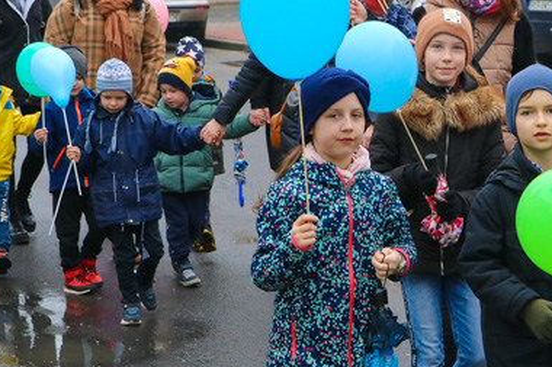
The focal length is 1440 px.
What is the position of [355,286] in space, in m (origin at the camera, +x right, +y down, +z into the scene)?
(0.25, 0.32, 4.47)

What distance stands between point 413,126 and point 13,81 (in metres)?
5.46

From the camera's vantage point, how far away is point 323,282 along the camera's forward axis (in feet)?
14.6

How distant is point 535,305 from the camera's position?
4313 millimetres

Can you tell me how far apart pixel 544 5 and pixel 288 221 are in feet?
42.5

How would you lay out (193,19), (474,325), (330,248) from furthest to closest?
(193,19)
(474,325)
(330,248)

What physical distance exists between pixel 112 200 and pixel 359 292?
11.9 ft

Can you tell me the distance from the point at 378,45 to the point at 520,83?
2.29ft

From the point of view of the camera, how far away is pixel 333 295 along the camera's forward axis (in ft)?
14.6

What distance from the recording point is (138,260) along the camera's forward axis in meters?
8.36

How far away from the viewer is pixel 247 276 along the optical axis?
899cm

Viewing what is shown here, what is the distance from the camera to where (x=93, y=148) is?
7.97 metres

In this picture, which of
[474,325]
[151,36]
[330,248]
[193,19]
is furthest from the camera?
[193,19]

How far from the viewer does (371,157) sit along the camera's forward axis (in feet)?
17.5

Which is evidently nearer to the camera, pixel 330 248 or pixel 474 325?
pixel 330 248

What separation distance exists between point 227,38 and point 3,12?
13689 mm

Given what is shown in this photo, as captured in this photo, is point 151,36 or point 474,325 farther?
point 151,36

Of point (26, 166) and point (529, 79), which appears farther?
point (26, 166)

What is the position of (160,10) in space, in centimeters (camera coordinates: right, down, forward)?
(-81, -121, 1017)

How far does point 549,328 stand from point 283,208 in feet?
2.91

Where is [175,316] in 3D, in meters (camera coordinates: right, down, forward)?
(-0.57, 0.75, 8.15)

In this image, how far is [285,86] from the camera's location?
8.16m

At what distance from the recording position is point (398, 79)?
16.9 feet
